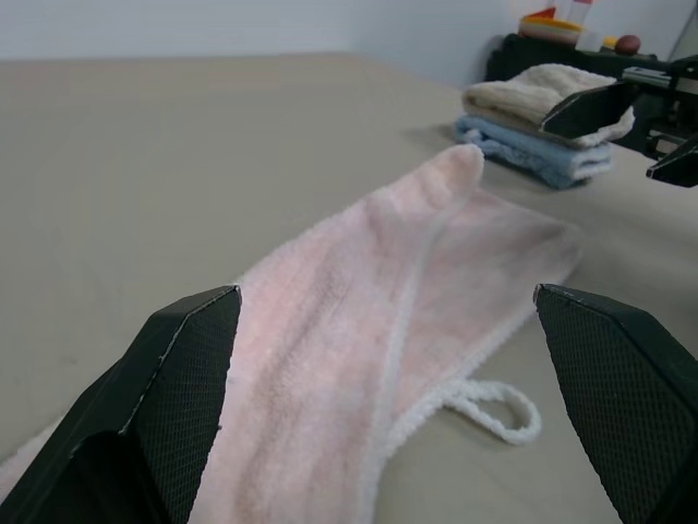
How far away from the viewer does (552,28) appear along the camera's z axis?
1.203 m

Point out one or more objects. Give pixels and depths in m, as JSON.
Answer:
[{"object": "towel", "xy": [371, 329], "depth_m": 0.216}]

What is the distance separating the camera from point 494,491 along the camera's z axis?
0.534 ft

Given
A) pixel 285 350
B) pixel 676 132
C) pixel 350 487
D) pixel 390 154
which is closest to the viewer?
pixel 350 487

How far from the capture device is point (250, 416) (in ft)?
0.558

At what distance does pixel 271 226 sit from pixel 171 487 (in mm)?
247

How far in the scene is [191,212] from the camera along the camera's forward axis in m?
0.305

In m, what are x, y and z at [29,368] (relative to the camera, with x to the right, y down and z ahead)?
(-0.137, 0.045, 0.182)

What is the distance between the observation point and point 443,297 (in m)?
0.246

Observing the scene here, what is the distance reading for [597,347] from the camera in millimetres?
78

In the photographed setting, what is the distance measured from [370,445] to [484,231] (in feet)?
0.689

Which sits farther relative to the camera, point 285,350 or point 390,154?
point 390,154

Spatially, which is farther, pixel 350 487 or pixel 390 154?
pixel 390 154

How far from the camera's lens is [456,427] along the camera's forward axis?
0.184 m

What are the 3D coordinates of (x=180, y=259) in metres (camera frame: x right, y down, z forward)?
(-0.102, -0.003, 0.259)

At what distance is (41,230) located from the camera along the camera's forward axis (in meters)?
0.263

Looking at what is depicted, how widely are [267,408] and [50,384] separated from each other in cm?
9.2

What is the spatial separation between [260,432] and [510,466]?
0.101m
